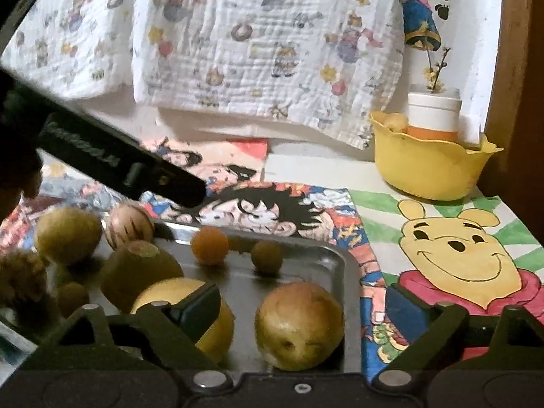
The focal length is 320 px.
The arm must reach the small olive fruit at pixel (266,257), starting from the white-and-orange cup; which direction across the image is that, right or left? left
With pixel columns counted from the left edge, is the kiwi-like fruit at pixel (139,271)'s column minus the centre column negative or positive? negative
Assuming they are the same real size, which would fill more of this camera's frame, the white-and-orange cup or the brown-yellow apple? the brown-yellow apple
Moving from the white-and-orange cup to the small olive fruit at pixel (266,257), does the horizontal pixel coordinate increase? no
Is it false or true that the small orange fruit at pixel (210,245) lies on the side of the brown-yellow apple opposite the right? true
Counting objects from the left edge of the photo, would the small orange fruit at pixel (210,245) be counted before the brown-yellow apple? yes
